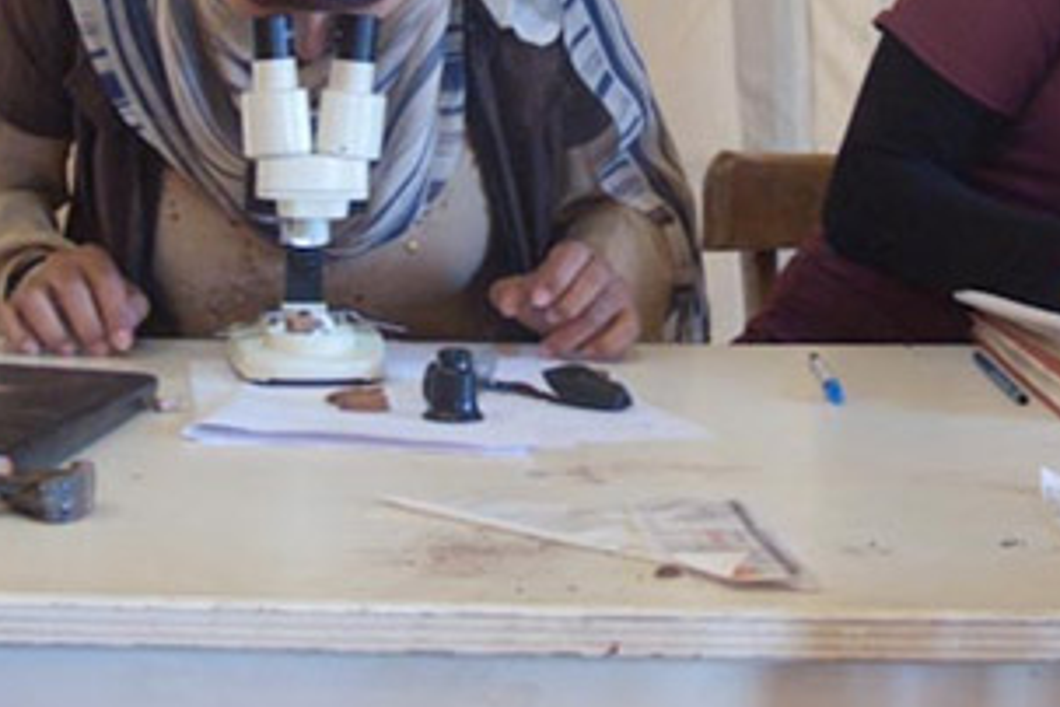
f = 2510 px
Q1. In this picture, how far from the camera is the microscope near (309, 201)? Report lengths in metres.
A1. approximately 1.84 m

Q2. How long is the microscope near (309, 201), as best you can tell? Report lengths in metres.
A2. approximately 0.27 m

